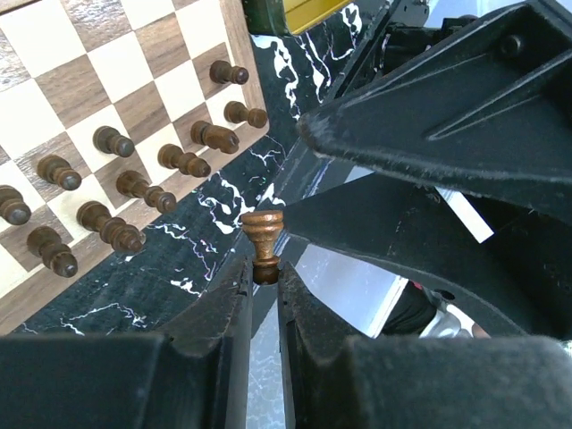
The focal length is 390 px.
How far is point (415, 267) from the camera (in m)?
0.160
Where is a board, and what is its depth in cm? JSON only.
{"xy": [25, 73], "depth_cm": 18.6}
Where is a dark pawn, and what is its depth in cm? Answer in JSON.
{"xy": [46, 246], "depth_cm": 20.3}
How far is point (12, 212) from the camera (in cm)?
18.0
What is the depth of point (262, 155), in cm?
37.0
